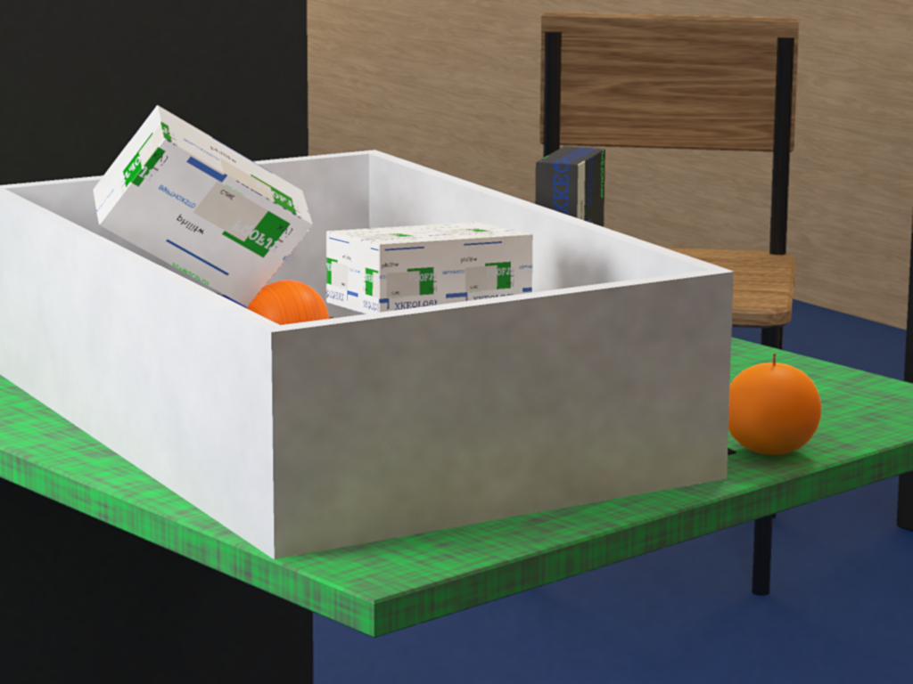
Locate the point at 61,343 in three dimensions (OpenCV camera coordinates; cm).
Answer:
(-33.8, 0.1, 217.6)

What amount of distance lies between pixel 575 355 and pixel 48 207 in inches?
24.40

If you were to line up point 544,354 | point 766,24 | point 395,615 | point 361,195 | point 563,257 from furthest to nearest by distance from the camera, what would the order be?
point 766,24
point 361,195
point 563,257
point 544,354
point 395,615

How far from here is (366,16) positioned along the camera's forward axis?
7097 millimetres

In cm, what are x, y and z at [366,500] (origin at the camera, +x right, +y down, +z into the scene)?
(-6.6, 11.6, 186.9)

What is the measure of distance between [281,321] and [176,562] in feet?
2.320

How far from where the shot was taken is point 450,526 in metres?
1.912

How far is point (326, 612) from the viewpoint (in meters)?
1.801

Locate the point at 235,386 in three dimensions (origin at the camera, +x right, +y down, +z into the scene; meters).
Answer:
(-0.162, 0.033, 1.864)

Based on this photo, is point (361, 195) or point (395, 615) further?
point (361, 195)

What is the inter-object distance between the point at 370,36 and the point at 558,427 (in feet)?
17.205

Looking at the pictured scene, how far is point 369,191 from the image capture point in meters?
2.485

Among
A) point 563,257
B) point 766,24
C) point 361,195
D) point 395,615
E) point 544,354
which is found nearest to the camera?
point 395,615

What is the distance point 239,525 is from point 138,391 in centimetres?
19.7

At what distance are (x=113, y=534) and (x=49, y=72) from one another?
20.98 inches

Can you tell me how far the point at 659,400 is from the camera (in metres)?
1.982

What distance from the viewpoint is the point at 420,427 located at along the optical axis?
1879mm

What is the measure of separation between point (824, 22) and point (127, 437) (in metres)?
3.838

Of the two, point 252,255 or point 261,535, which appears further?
point 252,255

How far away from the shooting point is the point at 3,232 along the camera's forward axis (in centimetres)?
227.2

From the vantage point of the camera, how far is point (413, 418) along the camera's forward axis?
1.874 m

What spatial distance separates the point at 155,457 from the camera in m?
2.018
